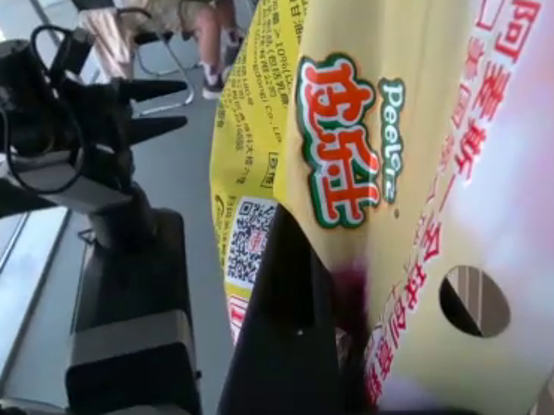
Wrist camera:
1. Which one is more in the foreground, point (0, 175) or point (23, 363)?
Point (0, 175).
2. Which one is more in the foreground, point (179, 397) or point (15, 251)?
Point (179, 397).
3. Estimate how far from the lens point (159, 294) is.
0.661 m.
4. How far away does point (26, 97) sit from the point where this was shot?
0.585 m.
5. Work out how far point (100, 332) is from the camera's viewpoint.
0.633 m.
